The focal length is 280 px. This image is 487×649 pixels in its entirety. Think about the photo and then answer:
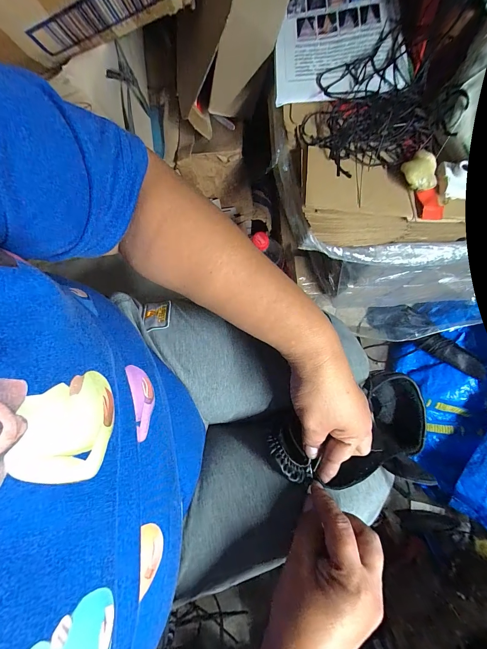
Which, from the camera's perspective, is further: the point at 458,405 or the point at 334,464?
the point at 458,405

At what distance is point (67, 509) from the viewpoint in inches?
4.92

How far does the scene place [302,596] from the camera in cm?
20.8

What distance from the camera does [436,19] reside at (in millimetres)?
306

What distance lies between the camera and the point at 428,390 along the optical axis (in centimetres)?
64.7

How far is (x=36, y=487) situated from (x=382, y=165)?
420 mm

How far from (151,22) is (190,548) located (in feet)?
1.890

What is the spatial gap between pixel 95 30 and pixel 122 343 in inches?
14.41

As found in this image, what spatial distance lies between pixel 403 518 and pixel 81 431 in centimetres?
78.9

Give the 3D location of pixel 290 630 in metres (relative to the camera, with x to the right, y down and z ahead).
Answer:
(0.033, 0.216, 0.198)

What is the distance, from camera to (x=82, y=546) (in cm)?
12.6

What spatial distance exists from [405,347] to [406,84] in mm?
545

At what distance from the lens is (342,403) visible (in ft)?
0.738

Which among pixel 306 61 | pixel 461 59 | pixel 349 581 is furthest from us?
pixel 306 61

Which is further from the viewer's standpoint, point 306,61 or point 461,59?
point 306,61

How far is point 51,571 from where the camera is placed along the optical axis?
115 mm

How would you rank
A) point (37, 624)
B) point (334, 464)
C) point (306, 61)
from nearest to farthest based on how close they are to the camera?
point (37, 624), point (334, 464), point (306, 61)

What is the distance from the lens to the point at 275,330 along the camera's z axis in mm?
220

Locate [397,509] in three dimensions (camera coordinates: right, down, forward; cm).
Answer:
(36.2, 43.6, 66.0)

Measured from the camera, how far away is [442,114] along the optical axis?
1.025 feet

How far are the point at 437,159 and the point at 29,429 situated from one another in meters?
0.449

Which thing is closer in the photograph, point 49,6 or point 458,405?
point 49,6

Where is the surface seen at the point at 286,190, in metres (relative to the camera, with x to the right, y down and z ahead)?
(0.056, -0.176, 0.366)
